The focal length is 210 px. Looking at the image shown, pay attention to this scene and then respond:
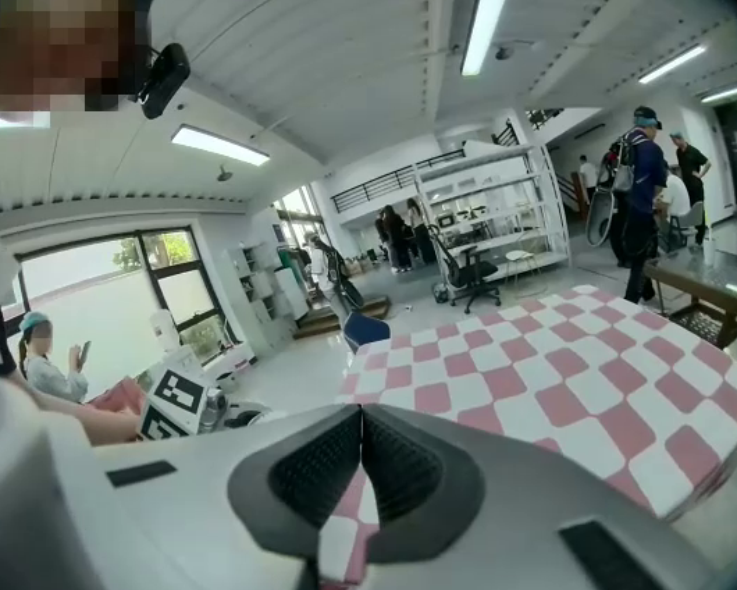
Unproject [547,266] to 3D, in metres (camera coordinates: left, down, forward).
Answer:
(-2.877, -0.478, 2.809)

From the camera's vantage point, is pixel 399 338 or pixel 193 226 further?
pixel 193 226

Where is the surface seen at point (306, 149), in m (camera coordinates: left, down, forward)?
(0.893, -2.143, 2.683)

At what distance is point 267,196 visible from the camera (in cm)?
368.8

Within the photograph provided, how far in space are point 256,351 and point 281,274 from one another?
147.1 centimetres

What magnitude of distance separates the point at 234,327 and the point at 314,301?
224.8 cm

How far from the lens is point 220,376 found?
2463mm

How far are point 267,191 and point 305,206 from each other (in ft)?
5.879

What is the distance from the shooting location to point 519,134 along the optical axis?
101.57 inches

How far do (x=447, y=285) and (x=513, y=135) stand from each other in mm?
6967

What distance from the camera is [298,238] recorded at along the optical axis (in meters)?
5.197

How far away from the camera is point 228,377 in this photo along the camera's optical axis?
2404 millimetres

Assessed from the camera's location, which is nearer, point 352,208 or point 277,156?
point 277,156

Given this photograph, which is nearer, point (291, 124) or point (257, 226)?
point (291, 124)

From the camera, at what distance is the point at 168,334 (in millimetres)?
1877

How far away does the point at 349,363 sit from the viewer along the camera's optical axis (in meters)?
2.384

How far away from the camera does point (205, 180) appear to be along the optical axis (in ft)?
7.831

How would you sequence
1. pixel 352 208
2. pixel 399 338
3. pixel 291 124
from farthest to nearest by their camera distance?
pixel 352 208, pixel 291 124, pixel 399 338

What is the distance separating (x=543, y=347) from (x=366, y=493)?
438 mm

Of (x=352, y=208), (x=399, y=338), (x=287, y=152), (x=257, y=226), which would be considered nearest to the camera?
(x=399, y=338)

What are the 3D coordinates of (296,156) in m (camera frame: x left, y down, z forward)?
(1.083, -2.135, 2.815)

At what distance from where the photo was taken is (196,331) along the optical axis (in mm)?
2741

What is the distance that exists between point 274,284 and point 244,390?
75.60 inches
